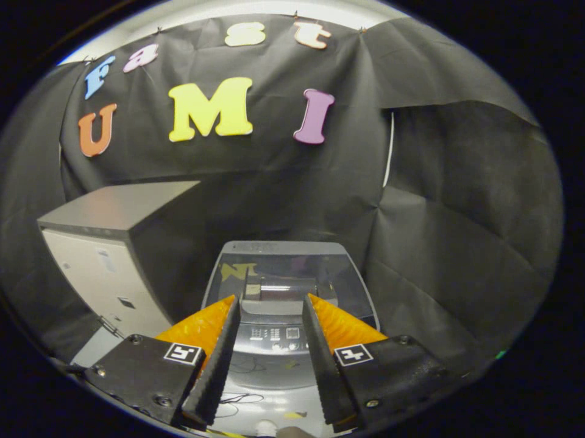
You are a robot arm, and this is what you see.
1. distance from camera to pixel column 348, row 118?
approximately 17.3 inches
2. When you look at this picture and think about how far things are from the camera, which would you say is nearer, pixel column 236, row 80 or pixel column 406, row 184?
pixel column 236, row 80
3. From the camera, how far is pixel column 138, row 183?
approximately 17.1 inches
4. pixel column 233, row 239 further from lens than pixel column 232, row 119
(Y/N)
Y
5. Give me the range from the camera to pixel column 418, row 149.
approximately 17.0 inches
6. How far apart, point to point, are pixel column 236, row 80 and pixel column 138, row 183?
approximately 17.0 inches
